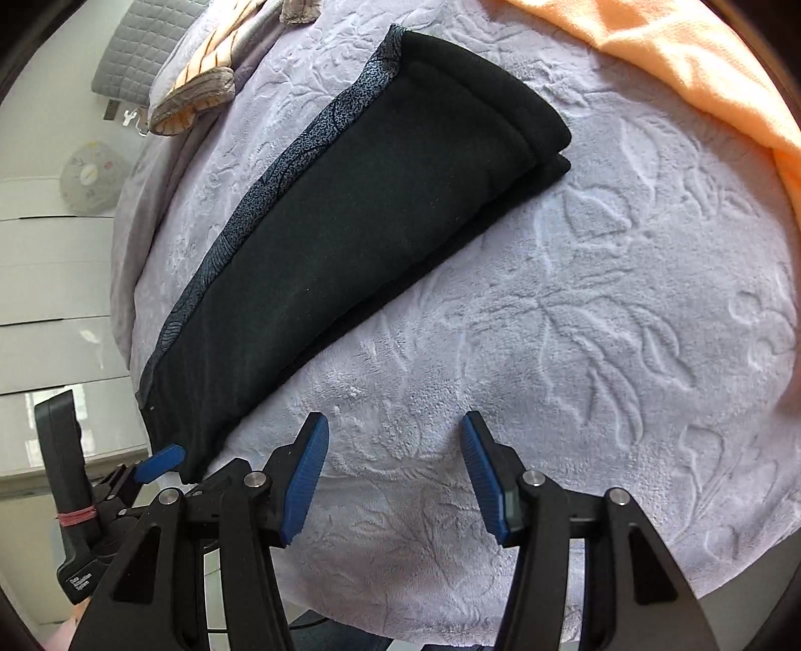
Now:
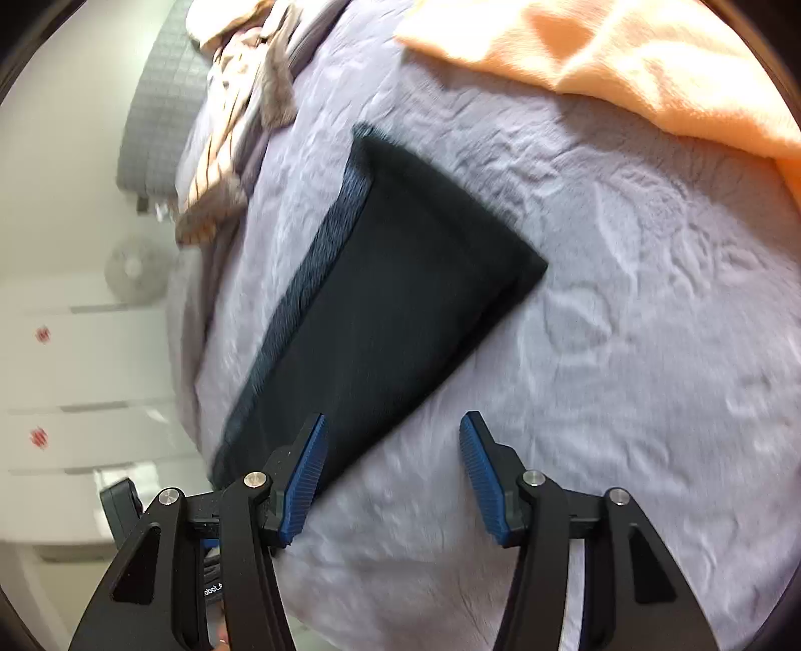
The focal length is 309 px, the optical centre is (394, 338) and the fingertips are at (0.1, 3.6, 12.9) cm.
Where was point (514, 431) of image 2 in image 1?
[525, 305]
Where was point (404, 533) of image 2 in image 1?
[367, 439]
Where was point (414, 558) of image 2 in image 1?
[375, 472]
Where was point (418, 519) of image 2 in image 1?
[388, 418]
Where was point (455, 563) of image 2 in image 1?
[423, 479]
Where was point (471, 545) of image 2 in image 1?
[449, 455]
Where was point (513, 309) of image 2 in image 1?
[528, 200]
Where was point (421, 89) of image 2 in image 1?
[468, 13]
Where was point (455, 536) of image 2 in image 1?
[435, 438]
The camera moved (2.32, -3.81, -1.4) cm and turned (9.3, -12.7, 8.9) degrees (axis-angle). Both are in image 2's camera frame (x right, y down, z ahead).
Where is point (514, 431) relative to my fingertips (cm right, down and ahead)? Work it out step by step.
In image 1: (525, 305)
Lens distortion: small
Corrected for the turn = (525, 305) rotated by (-9.3, 12.7, -8.9) degrees = (610, 326)
Shift in y = 326 - 431 = -105 px
Pixels from centre = 326 - 338 = -12 px
Depth = (focal length · move down - pixels from centre · move ahead) / shift = (309 · (-3.81) - (-12) · (-1.4)) / (-105) = (-1177.29 - 16.8) / (-105) = -1194.09 / (-105) = 11.4 cm
Right of the camera ≈ 4.8 cm
Down from the camera ≈ 3.7 cm
From the fingertips = (right, down, depth) - fingertips = (4.8, 3.7, 11.4) - (0.1, 3.6, 12.9) = (4.7, 0.1, -1.5) cm
Between the fingers? maybe
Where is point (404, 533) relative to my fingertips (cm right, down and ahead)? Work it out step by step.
In image 1: (367, 439)
Lens distortion: large, but it has little effect on this depth
Corrected for the turn = (367, 439) rotated by (-9.3, 12.7, -8.9) degrees = (458, 497)
Shift in x = 458 - 404 = 54 px
Pixels from centre = 458 - 394 = 64 px
Depth = (focal length · move right - pixels from centre · move ahead) / shift = (309 · 2.32 - 64 · (-1.4)) / 54 = (716.88 - (-89.6)) / 54 = 806.48 / 54 = 14.9 cm
Right of the camera ≈ 0.5 cm
Down from the camera ≈ 11.0 cm
From the fingertips = (right, down, depth) - fingertips = (0.5, 11.0, 14.9) - (0.1, 3.6, 12.9) = (0.4, 7.4, 2.0) cm
Between the fingers? no
